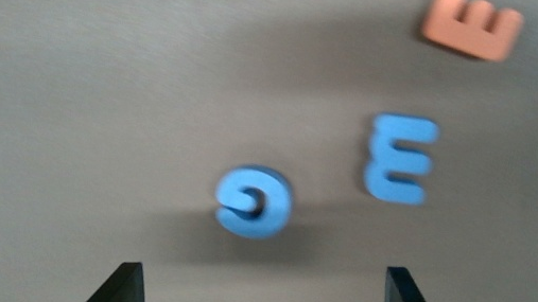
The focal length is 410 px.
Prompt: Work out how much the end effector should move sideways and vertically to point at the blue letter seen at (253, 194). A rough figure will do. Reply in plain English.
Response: 1 cm left and 3 cm up in the end effector's frame.

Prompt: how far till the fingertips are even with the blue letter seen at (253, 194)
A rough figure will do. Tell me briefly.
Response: Approximately 2 cm.

